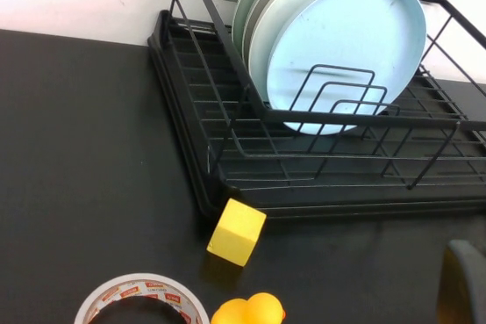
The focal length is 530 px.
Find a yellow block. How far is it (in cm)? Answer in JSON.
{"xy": [234, 238], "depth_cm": 44.7}
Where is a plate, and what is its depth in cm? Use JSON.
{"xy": [365, 27], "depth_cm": 58.5}
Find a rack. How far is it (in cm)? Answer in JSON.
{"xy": [289, 173], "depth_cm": 55.5}
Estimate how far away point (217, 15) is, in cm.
51.9
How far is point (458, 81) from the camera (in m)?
0.954
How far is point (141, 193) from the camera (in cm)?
48.9
